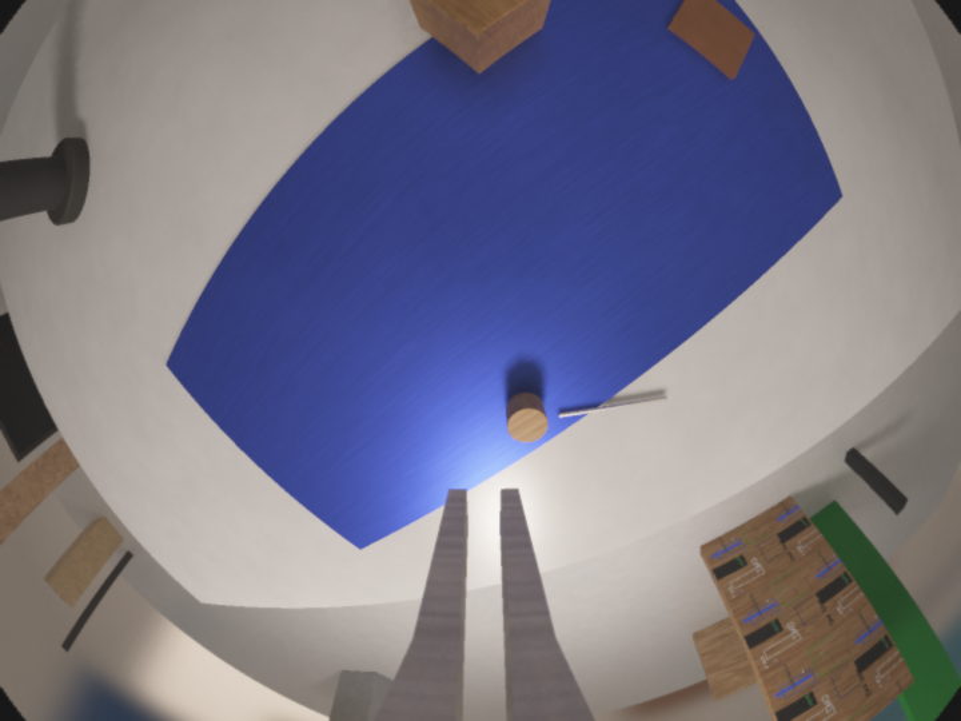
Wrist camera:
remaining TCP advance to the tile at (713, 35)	5 inches
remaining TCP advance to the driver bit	5 inches
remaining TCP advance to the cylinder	4 inches
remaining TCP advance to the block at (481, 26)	3 inches
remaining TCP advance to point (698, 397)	5 inches
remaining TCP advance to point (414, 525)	5 inches
